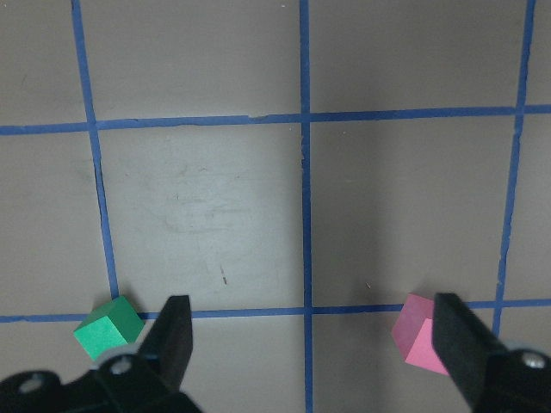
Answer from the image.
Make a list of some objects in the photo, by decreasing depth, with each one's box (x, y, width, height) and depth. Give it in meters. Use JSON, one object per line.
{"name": "green cube", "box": [73, 296, 71, 64], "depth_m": 0.461}
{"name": "pink cube", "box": [392, 293, 57, 82], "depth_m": 0.461}

